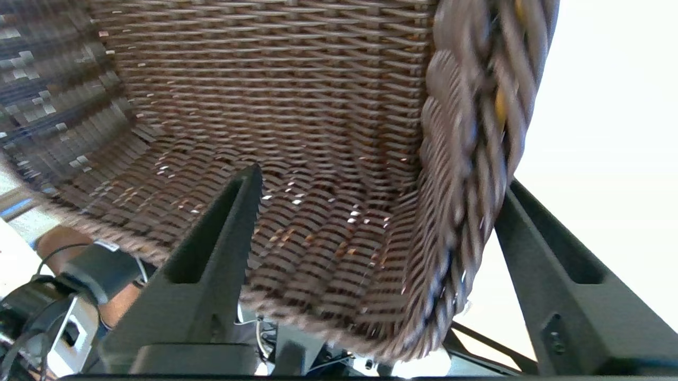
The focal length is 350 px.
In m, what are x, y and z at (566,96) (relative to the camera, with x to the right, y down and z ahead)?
(0.220, -0.090, 0.276)

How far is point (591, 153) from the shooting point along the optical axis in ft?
0.980

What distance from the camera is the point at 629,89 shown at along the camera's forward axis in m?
0.262

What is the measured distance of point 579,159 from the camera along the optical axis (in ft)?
0.998

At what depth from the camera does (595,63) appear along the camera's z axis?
0.257 meters

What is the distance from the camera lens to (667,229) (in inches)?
12.92

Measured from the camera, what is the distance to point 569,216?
0.344 meters

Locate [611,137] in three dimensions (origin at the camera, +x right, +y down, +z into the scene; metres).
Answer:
(0.271, -0.058, 0.287)

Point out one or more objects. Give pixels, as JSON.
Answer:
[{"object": "dark basket", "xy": [318, 106]}]

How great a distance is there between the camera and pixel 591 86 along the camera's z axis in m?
0.266

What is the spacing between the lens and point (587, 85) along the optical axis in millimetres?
266
